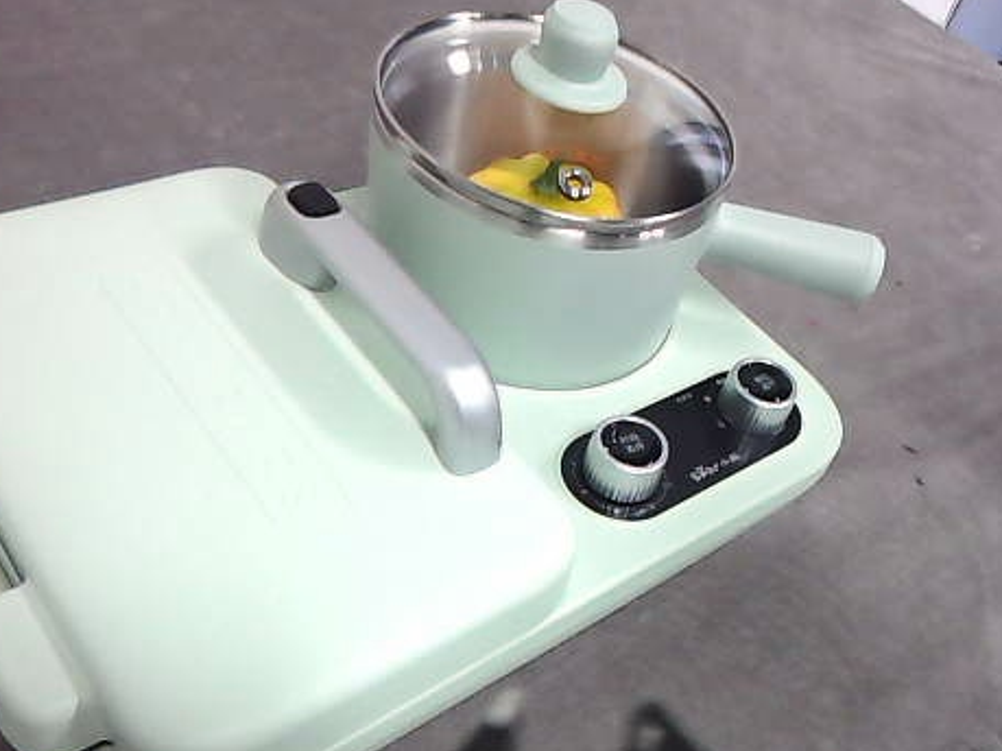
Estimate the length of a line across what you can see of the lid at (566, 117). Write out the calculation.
True span ≈ 15.4 cm
Opposite edges: (389, 43), (723, 184)
Span in pixels = √((723 - 389)² + (184 - 43)²) = 363 px
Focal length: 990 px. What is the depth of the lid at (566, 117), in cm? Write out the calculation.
Depth = focal length · true span / span in pixels = 990 · 15.4 / 363 = 42.0 cm
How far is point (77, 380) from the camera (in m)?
0.35
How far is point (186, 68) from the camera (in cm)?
63.2
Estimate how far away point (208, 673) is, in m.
0.29
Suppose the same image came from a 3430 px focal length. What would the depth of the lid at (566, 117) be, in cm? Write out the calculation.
Depth = focal length · true span / span in pixels = 3430 · 15.4 / 363 = 145.5 cm
